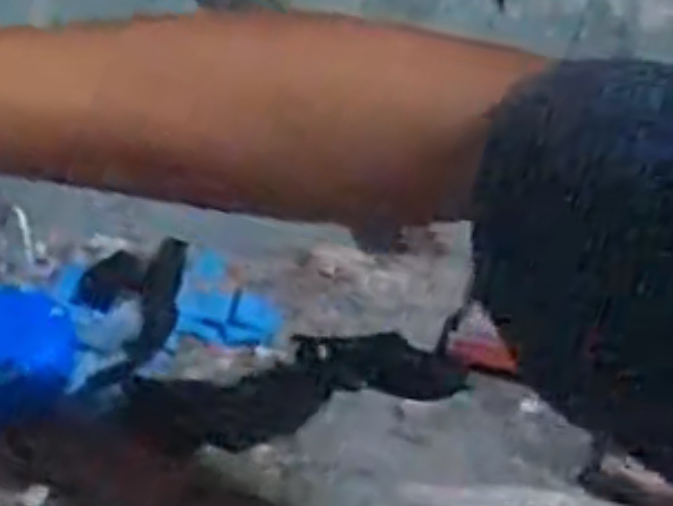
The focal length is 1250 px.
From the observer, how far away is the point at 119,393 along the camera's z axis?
30.02 inches

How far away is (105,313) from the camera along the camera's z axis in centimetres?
81.2

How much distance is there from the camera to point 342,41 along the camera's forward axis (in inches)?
17.39

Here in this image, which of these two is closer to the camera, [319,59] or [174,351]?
[319,59]

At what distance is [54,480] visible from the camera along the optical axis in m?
0.70

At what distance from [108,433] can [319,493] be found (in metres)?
0.13

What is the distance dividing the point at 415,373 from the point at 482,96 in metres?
0.37

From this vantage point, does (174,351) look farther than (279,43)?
Yes

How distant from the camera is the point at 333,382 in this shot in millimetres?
788

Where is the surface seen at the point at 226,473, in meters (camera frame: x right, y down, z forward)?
(-0.064, 0.128, 0.722)

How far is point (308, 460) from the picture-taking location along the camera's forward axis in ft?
2.40

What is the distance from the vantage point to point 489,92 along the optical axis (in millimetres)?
438

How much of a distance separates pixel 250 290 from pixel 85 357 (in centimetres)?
12.7

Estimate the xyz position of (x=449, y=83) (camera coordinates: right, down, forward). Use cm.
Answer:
(3.9, -5.9, 44.0)

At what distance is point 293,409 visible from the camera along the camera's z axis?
2.523 ft

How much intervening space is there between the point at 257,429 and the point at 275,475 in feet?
0.14

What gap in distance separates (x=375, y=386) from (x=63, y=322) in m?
0.20

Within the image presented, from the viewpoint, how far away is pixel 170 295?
2.708 feet

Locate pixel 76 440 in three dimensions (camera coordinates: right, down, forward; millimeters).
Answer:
(-153, 111, 729)

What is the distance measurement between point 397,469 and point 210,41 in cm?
34.9

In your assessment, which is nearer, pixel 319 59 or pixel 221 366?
pixel 319 59
